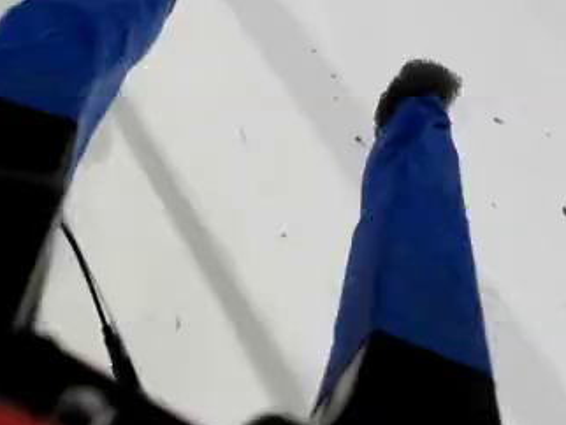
Prompt: Which of these two is further from the camera: the surface at (510, 292), the surface at (538, 69)? Return JSON.
Response: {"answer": "surface at (510, 292)"}

Prompt: Not the pixel distance, the real one: how far is the surface at (312, 160) from the surface at (552, 417) in millimetres? Return JSON.
Response: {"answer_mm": 133}

Prompt: distance camera the surface at (533, 387)
(in millimetres) Return JSON.
Response: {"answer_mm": 280}

Prompt: How far off is the surface at (312, 160) from whoever took this picture in millimetres? Return JSON.
Response: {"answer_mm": 343}

